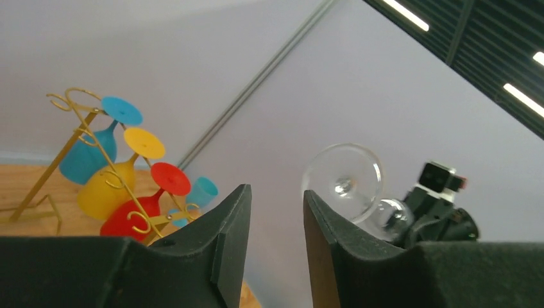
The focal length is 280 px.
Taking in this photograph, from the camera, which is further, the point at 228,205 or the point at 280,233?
the point at 280,233

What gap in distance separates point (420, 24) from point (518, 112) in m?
1.26

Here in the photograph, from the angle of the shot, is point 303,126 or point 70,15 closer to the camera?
point 70,15

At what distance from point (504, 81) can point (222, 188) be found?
2.76 meters

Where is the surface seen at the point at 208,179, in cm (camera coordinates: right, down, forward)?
(-22.6, 7.6, 91.0)

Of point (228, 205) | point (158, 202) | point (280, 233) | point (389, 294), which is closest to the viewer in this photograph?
point (389, 294)

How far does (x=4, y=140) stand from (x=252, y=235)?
29.11 inches

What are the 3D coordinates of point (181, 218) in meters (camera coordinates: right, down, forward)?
(-0.147, 0.095, 0.424)

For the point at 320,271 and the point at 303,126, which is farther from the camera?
the point at 303,126

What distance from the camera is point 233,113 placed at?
108.6 centimetres

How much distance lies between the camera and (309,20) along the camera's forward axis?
0.98 m

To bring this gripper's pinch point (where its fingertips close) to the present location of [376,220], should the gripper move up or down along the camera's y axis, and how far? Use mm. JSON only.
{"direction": "down", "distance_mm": 66}

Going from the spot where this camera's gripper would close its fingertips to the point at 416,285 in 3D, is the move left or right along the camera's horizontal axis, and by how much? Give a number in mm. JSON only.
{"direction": "right", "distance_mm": 19}

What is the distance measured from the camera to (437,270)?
32 mm

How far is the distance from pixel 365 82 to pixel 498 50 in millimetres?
2115

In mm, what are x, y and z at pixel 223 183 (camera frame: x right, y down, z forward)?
(-209, 103, 1088)

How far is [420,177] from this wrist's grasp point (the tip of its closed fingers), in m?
0.38

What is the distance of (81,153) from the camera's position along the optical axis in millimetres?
493

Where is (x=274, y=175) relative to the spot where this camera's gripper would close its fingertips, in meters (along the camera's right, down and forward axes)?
(-0.007, 0.049, 0.852)

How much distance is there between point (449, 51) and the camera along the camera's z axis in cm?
266.6

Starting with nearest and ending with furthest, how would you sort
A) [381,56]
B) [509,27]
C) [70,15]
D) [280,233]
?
[70,15] < [381,56] < [280,233] < [509,27]

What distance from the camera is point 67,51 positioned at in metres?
0.57

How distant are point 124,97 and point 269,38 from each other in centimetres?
49.7

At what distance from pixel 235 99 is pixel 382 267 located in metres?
1.06

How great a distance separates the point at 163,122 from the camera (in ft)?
3.00

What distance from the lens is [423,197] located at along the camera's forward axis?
1.333 ft

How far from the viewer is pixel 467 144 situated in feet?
2.49
